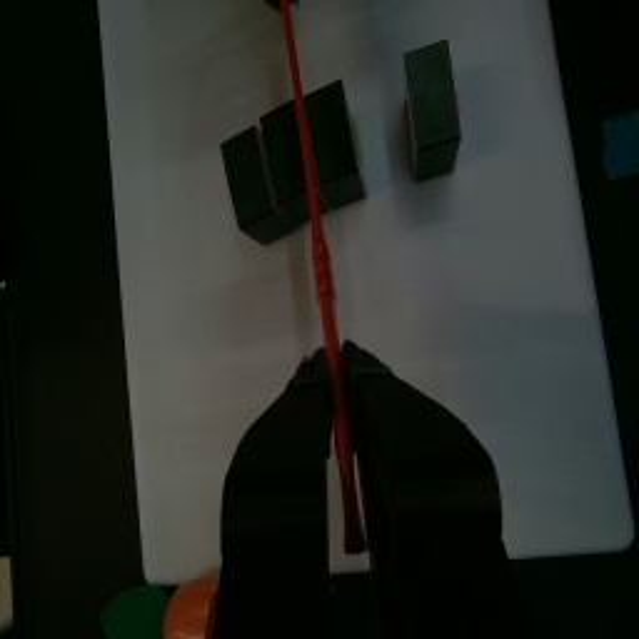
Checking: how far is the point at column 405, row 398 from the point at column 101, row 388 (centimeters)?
21.5 cm
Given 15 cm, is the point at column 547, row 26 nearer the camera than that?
No
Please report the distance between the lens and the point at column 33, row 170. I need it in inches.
10.4 in
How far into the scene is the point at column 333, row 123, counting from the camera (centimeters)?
17.8 cm
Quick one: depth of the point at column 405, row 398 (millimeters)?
97 mm
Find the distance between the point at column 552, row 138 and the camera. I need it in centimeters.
18.9 cm
